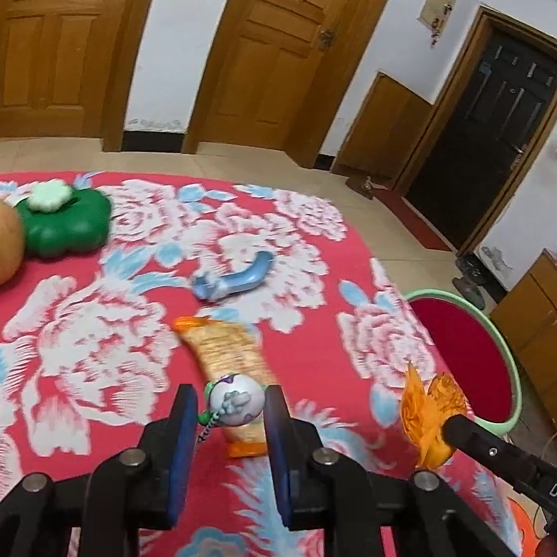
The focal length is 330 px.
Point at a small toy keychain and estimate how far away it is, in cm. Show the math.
Position in the image: (233, 399)
Edge pixels: (216, 380), (234, 426)
Size in the image = sqrt((234 - 216)^2 + (426 - 380)^2) = 49 px
Real size: about 1.9 cm
Distance from the camera = focal length * real size / size in the image = 330 * 1.9 / 49 = 12.8 cm
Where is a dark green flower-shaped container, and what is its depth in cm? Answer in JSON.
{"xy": [77, 228], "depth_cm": 24.1}
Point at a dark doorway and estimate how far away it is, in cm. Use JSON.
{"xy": [485, 138], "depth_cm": 177.0}
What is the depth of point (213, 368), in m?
0.19
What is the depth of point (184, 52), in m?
1.28
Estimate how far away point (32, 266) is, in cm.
22.7
